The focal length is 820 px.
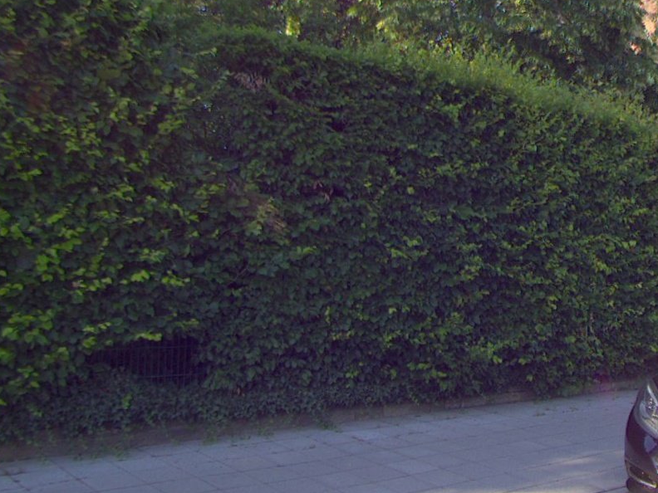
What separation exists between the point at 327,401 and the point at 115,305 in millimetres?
1977

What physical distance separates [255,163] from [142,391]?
174cm

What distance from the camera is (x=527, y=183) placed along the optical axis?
292 inches

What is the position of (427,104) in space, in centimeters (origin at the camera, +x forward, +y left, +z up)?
(686, -83, 113)

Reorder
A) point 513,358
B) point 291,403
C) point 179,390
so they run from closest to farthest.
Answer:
1. point 179,390
2. point 291,403
3. point 513,358

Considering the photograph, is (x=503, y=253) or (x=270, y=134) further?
(x=503, y=253)

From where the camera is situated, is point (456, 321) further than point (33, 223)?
Yes

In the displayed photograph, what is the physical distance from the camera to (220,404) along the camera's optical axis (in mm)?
6097

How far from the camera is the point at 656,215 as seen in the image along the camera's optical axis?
8.77 metres

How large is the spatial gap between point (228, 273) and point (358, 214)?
1.15 meters

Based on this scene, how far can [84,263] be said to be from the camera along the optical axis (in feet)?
17.8

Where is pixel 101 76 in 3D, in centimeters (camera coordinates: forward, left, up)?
(537, 140, 101)

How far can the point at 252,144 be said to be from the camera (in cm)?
604

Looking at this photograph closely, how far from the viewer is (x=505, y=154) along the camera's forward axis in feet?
24.0

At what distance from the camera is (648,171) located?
852cm

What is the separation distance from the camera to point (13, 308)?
5179 millimetres

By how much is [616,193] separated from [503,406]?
8.08 feet

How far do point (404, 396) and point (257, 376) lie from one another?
1.48m

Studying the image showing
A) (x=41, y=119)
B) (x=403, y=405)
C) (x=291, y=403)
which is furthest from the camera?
(x=403, y=405)

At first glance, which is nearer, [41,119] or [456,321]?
[41,119]

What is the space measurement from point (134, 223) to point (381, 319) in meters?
2.19

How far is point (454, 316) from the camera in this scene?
7138 millimetres

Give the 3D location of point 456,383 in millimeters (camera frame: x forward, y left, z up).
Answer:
(7226, -1140, -1176)
